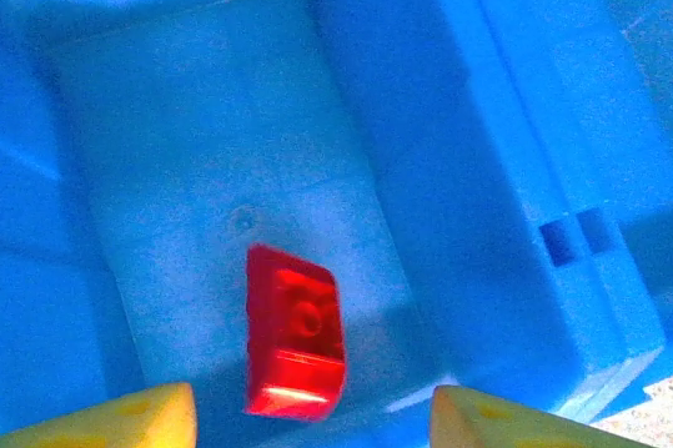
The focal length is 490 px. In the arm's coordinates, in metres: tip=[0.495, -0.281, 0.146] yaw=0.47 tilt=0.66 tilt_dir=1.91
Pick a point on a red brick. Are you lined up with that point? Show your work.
Red brick: pixel (295, 333)
Spot straight below the gripper: (290, 371)
Gap right in the image: about 0.001 m
Gap up in the image: about 0.013 m
Image right, in the arm's axes = (cos(yaw), sin(yaw)) = (cos(0.47), sin(0.47)) = (0.892, 0.453)
Image up, in the arm's axes = (-sin(yaw), cos(yaw)) = (-0.453, 0.892)
Move = gap right * image right + gap up * image up = 0.001 * (0.892, 0.453) + 0.013 * (-0.453, 0.892) = (-0.005, 0.012) m
New position = tip + move = (0.495, -0.281) + (-0.005, 0.012) = (0.490, -0.269) m
Length of the move = sqrt((-0.005)^2 + 0.012^2) = 0.013 m
Lined up (within 0.02 m)? 0.013 < 0.02, so yes
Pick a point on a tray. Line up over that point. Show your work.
Tray: pixel (492, 182)
Spot straight below the gripper: (290, 371)
Gap right in the image: about 0.051 m
Gap up in the image: about 0.054 m
Image right, in the arm's axes = (cos(yaw), sin(yaw)) = (cos(0.47), sin(0.47)) = (0.892, 0.453)
Image up, in the arm's axes = (-sin(yaw), cos(yaw)) = (-0.453, 0.892)
Move = gap right * image right + gap up * image up = 0.051 * (0.892, 0.453) + 0.054 * (-0.453, 0.892) = (0.021, 0.071) m
New position = tip + move = (0.495, -0.281) + (0.021, 0.071) = (0.516, -0.210) m
Length of the move = sqrt(0.021^2 + 0.071^2) = 0.074 m
Lined up before the move (within 0.02 m)? 0.074 >= 0.02, so no
